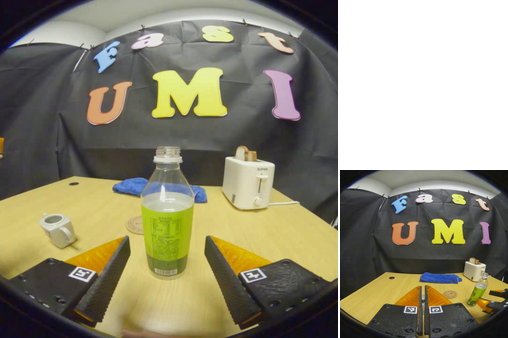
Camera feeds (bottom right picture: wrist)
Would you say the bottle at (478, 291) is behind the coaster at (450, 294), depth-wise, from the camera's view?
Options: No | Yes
No
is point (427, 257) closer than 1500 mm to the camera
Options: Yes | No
Yes
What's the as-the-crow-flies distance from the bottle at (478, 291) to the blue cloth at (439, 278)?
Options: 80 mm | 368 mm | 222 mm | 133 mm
368 mm
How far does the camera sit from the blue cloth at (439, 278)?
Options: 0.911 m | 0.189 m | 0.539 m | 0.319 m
0.539 m
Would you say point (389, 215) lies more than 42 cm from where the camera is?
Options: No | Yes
Yes
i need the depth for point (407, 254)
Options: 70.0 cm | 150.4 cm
70.0 cm
